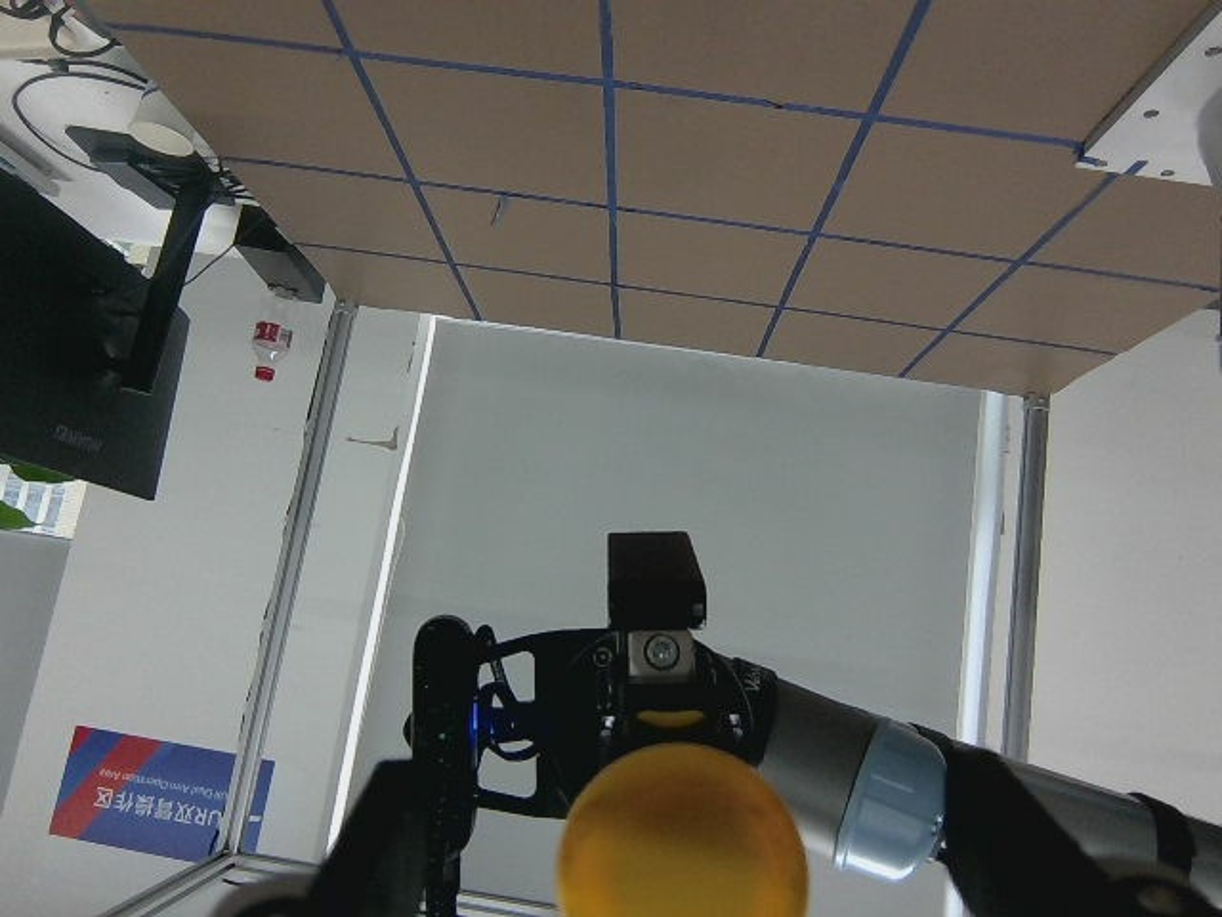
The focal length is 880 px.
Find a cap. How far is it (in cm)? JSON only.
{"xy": [682, 830], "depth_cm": 22.6}
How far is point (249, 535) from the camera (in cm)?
225.6
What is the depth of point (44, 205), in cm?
107.2
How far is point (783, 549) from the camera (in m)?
2.174
